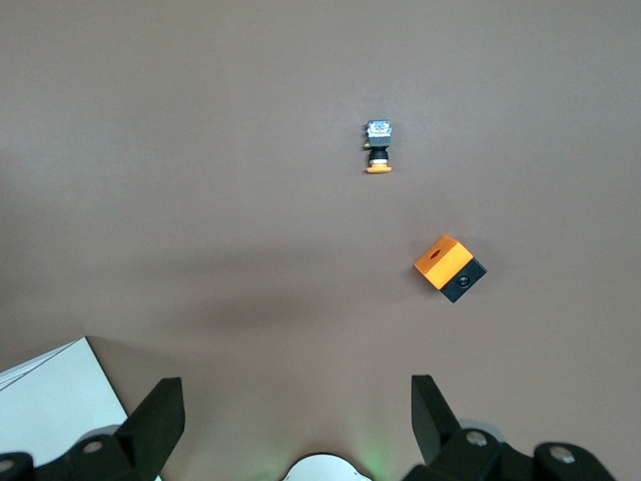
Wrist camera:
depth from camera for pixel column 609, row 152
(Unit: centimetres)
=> 61.2
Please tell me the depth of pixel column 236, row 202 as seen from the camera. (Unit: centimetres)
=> 63.7
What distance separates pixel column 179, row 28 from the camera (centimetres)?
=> 59.3
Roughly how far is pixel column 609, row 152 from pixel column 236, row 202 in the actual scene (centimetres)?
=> 60.4
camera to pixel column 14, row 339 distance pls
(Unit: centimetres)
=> 68.2
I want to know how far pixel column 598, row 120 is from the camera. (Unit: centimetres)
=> 60.4
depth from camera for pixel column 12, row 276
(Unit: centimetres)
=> 66.4
